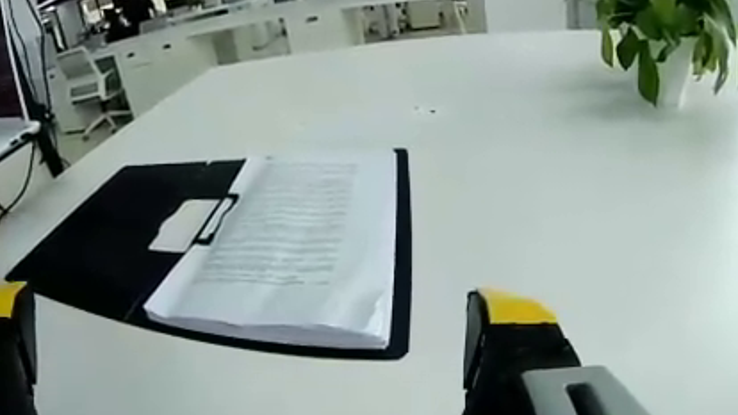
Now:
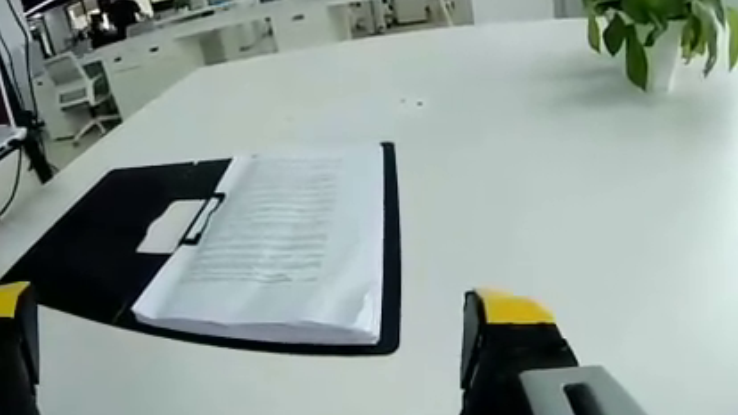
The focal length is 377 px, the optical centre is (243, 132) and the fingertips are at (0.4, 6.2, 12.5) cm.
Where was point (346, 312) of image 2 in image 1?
[358, 317]
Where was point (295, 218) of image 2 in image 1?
[308, 221]
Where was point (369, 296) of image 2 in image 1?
[381, 301]
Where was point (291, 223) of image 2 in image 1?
[304, 227]
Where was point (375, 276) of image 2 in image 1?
[386, 282]
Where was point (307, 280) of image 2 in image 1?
[319, 283]
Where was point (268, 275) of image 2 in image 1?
[281, 277]
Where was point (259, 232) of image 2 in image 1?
[272, 234]
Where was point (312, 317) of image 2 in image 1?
[324, 321]
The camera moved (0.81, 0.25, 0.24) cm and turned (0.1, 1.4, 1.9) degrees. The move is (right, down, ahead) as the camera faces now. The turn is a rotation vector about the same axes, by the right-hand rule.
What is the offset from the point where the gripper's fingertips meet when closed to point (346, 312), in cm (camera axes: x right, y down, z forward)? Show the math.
Match in image 1: (358, 317)
Lens distortion: too large to triangulate
Estimated depth ≈ 24.8 cm
Right of the camera ≈ 7.6 cm
Down from the camera ≈ 13.4 cm
Offset = (right, down, depth) - fingertips = (7.6, 13.4, 24.8) - (0.4, 6.2, 12.5) = (7.2, 7.2, 12.3) cm
Between the fingers? no
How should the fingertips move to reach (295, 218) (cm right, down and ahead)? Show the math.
Match in image 1: (308, 221)
Lens distortion: small
Without the rotation = (308, 221) rotated by (-0.1, -1.4, -1.9) degrees = (301, 219)
Shift in x = 301 - 295 = 6 px, too small to triangulate
Estimated depth ≈ 38.4 cm
Right of the camera ≈ 5.4 cm
Down from the camera ≈ 9.0 cm
Offset = (right, down, depth) - fingertips = (5.4, 9.0, 38.4) - (0.4, 6.2, 12.5) = (5.0, 2.8, 25.9) cm
Between the fingers? no
